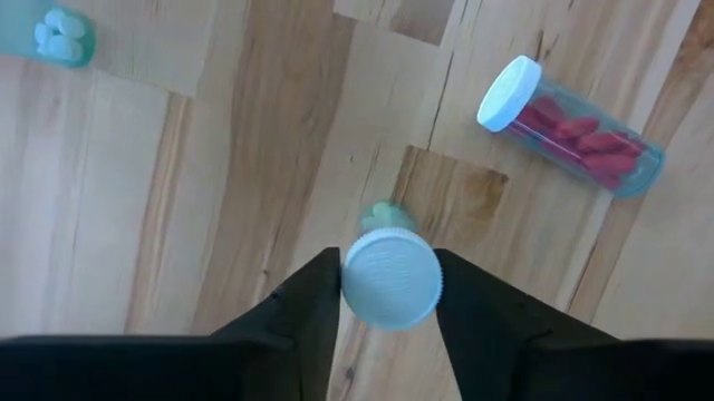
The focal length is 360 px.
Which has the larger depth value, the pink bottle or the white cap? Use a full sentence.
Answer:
Comparing the pink bottle with the white cap, the object at greater depth is the pink bottle.
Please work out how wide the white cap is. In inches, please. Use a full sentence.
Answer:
The true width of the white cap is 1.0 inches.
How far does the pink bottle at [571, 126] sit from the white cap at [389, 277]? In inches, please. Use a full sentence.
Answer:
The segment joining the white cap and the pink bottle has a length of 3.9 inches.
